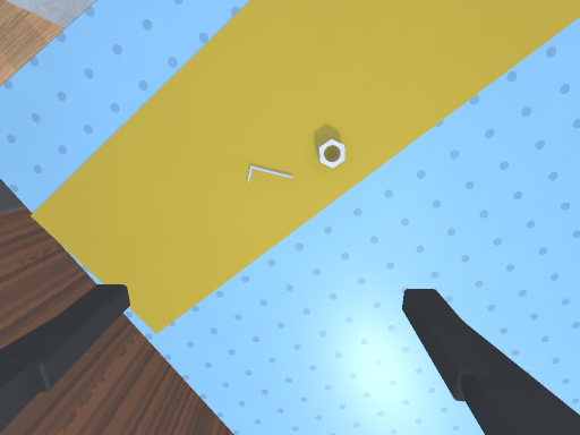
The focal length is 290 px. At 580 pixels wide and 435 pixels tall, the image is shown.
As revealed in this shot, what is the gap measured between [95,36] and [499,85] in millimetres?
403

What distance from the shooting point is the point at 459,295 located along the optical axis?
35.4 cm

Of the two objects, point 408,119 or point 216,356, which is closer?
point 408,119

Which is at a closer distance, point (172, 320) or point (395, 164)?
point (395, 164)

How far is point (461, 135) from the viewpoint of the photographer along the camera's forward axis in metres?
0.302

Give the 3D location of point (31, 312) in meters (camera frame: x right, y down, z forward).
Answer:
(-0.460, 0.168, 0.514)

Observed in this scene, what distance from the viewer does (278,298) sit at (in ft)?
1.183

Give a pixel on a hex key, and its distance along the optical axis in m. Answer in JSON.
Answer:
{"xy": [267, 171], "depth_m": 0.314}

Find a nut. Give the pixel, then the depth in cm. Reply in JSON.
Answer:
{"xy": [338, 159], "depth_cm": 29.9}

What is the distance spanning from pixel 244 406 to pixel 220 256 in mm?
230

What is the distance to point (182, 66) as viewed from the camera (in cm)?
29.0

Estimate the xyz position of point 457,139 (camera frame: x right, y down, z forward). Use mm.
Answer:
(176, -82, 304)

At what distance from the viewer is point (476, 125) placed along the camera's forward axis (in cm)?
29.9

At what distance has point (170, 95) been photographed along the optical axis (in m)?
0.297

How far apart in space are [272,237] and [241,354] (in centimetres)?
17.1

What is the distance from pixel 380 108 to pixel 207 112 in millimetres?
178

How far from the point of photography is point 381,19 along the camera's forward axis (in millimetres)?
274

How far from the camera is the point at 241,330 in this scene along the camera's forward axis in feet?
1.230

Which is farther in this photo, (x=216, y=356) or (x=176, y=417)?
(x=176, y=417)
